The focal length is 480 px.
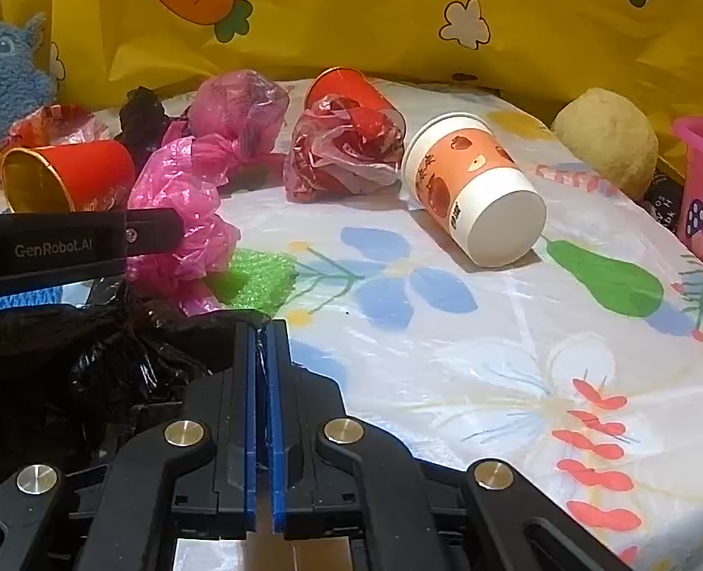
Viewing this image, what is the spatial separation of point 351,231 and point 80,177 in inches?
7.19

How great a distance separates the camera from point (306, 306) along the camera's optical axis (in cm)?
24.4

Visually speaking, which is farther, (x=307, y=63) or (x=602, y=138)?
(x=307, y=63)

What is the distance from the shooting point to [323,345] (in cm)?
22.2

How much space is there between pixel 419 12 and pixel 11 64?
1.664 ft

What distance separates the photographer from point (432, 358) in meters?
0.215

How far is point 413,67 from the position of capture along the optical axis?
550 millimetres

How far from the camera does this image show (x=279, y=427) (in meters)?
0.086

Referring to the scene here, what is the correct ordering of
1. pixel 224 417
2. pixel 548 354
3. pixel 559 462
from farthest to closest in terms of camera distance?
pixel 548 354 > pixel 559 462 > pixel 224 417

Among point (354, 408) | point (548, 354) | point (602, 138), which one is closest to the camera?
point (354, 408)

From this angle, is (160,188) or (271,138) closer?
(160,188)

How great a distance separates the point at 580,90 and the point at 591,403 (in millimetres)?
522

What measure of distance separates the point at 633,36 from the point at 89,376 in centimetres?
72.8

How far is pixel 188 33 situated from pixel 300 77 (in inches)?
6.61

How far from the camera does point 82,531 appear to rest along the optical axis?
6.3cm

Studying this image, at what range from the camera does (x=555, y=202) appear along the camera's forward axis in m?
0.343

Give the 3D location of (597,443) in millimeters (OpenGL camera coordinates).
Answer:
(102, -66, -170)

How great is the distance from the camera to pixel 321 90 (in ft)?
1.358

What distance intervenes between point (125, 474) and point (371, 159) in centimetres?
27.9

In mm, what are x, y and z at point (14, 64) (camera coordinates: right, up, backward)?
(-415, 273, -442)

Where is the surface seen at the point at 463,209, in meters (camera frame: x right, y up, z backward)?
(0.063, 0.040, -0.257)

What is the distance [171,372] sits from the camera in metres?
0.142
